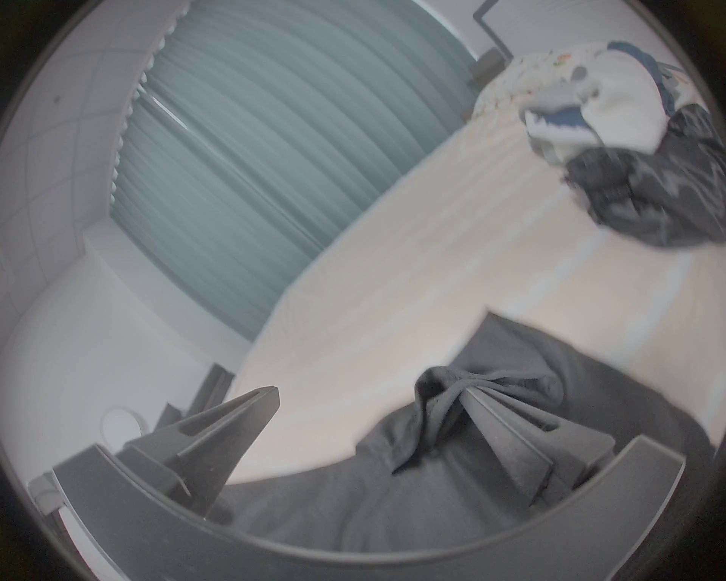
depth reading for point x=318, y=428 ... 0.21 meters
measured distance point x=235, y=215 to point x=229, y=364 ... 1.59 meters
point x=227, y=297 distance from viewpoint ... 1.78 meters
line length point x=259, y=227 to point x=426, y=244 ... 1.49 meters
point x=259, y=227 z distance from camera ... 1.40 meters
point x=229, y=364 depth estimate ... 1.87 meters
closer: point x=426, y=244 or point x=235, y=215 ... point x=426, y=244
